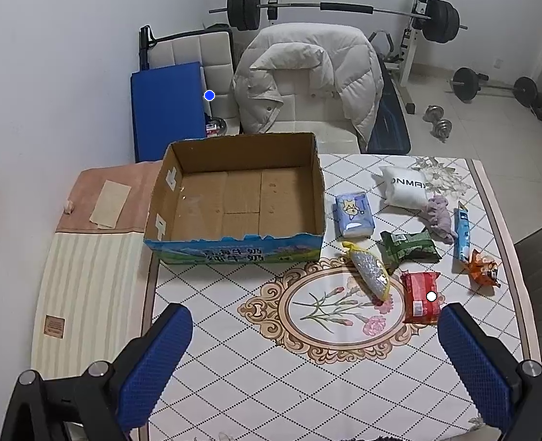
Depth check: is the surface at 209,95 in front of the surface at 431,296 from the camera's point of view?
no
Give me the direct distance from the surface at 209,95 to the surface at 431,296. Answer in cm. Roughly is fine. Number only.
113
